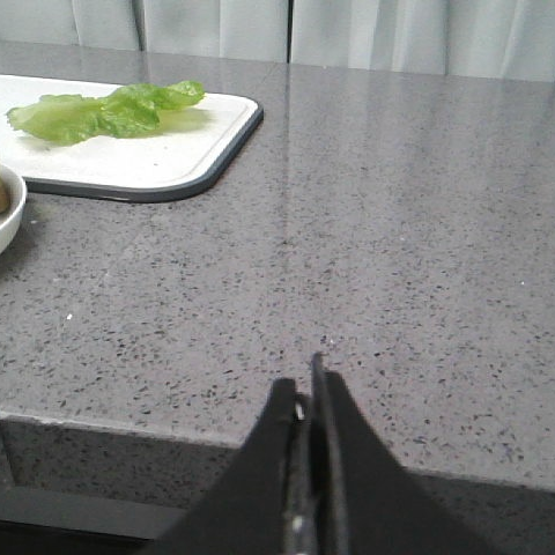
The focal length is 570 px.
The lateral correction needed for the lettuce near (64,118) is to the left.
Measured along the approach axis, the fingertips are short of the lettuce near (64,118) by 33.4 cm.
